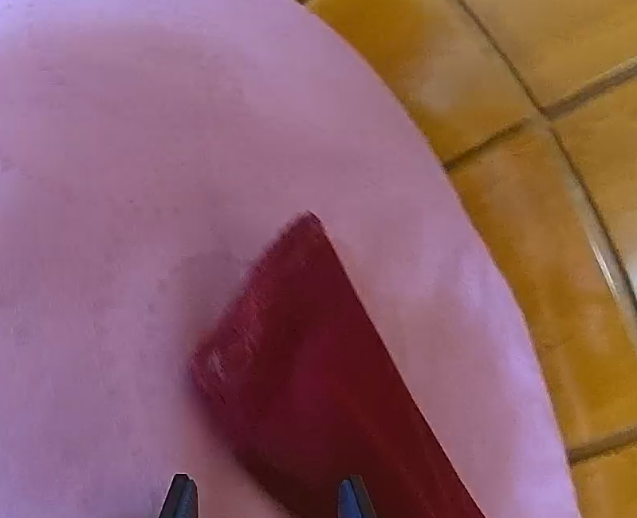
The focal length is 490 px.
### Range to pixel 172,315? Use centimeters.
The camera is 15.8 cm from pixel 172,315.

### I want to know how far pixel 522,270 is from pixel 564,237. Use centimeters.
That's roughly 6.6 cm.

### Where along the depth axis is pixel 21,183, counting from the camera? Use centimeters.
Pixel 21,183 sits about 13.7 cm away.

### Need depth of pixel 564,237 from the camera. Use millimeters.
Depth: 525 mm.

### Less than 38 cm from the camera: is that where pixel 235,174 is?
yes

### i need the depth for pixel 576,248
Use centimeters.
Close to 51.6 cm.

